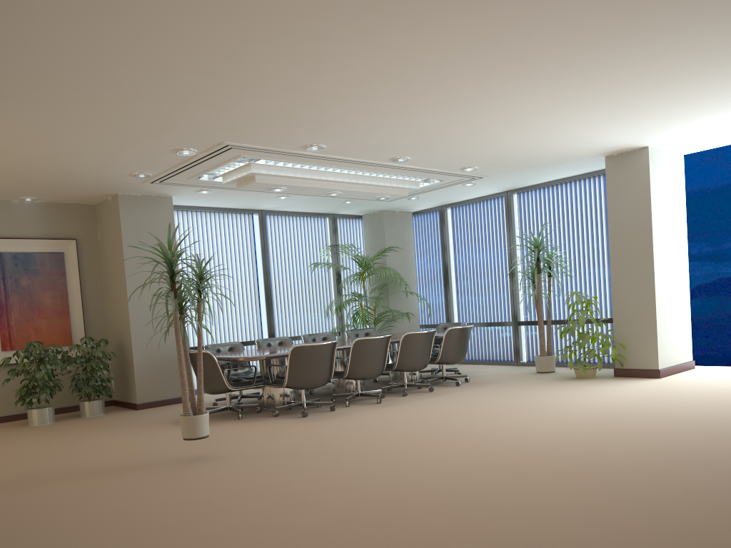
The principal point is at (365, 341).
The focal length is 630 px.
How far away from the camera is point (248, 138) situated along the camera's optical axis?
6.50 m

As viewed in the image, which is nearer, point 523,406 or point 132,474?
point 132,474

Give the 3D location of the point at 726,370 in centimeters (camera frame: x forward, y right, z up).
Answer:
(862, 494, -41)

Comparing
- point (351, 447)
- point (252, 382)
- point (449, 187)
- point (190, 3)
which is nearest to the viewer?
point (190, 3)

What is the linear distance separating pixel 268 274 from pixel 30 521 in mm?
7421

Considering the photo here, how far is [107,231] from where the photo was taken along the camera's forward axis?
916 centimetres

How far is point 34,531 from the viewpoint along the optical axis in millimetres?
3867

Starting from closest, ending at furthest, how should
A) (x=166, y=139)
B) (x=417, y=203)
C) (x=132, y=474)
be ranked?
(x=132, y=474) → (x=166, y=139) → (x=417, y=203)

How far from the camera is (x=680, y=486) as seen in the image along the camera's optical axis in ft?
12.6

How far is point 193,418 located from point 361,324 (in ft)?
22.3

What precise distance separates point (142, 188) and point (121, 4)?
206 inches

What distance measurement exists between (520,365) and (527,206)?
274 cm

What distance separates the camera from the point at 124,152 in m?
6.67

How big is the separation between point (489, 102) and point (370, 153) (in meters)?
1.98

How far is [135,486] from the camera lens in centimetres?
476

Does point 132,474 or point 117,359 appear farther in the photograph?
point 117,359

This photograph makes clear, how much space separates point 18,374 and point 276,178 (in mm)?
4289

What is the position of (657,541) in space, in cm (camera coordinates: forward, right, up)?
(304, 141, -97)

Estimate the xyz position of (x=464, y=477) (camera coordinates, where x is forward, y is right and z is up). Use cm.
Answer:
(437, 69, -95)

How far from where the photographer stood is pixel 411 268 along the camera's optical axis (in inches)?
493

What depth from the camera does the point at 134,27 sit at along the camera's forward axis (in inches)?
152

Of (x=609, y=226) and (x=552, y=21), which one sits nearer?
(x=552, y=21)

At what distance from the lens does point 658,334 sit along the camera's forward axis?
834 cm
